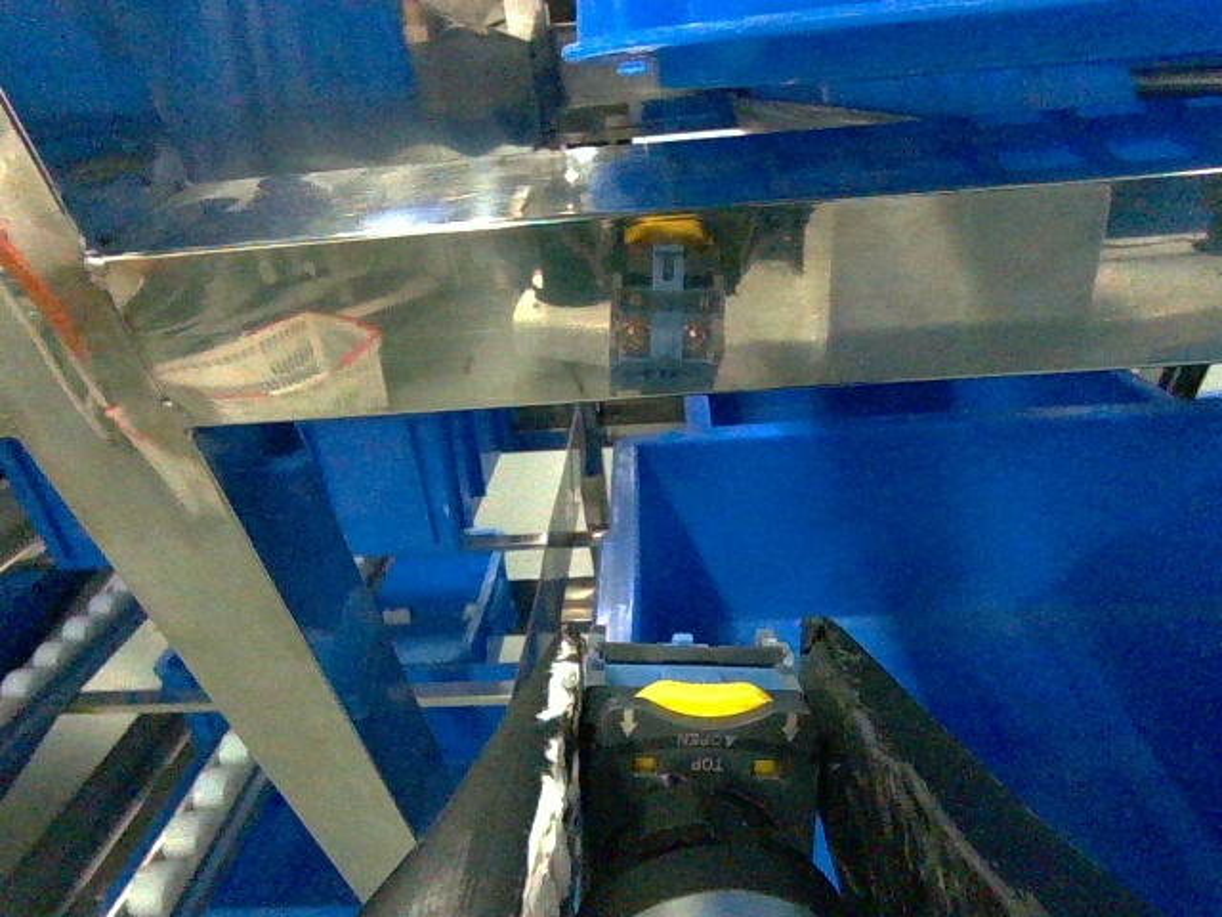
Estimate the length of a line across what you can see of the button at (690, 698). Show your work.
True size ≈ 1.5 cm
Edges: (642, 697), (770, 701)
Apparent size = sqrt((770 - 642)^2 + (701 - 697)^2) = 128 px
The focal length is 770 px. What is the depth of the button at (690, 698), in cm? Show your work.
Depth = focal length * true size / apparent size = 770 * 1.5 / 128 = 9.0 cm
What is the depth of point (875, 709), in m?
0.076
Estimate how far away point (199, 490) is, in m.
0.171
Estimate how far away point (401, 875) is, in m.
0.061
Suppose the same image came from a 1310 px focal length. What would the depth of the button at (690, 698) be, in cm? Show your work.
Depth = focal length * true size / apparent size = 1310 * 1.5 / 128 = 15.4 cm
